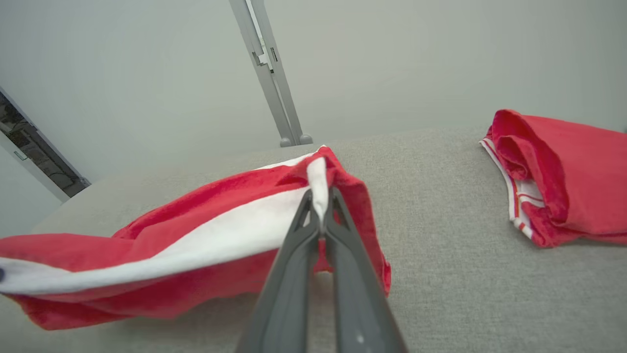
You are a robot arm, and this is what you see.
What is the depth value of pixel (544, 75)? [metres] 0.574 metres.
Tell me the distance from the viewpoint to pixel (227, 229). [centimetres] 12.5 centimetres.
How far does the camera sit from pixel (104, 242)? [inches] 6.8 inches.
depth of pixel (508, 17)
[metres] 0.518 metres.
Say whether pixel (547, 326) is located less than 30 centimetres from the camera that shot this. Yes.
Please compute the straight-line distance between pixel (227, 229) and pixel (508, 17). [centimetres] 73.1 centimetres.
